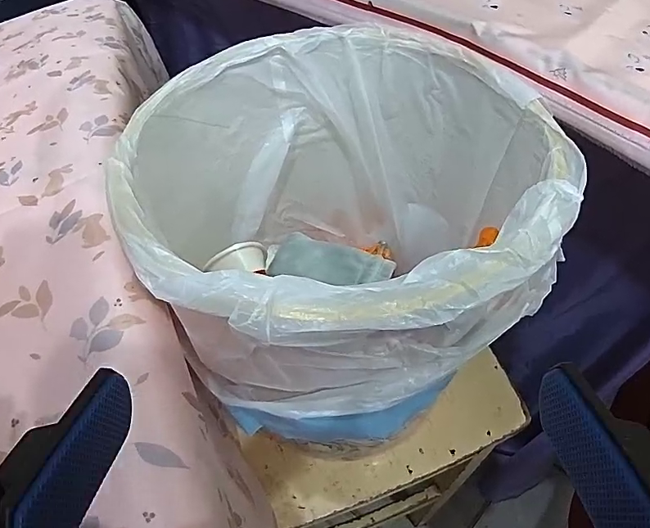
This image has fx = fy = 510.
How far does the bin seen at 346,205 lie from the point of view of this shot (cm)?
Around 44.7 cm.
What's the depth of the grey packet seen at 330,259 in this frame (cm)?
I'd estimate 40.3 cm.
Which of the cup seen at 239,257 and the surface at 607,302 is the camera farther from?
the surface at 607,302
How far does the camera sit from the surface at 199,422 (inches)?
The camera is 7.8 in from the surface at 199,422.
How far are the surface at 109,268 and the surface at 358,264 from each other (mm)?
The distance is about 216 mm.
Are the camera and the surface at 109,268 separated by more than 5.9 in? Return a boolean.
true
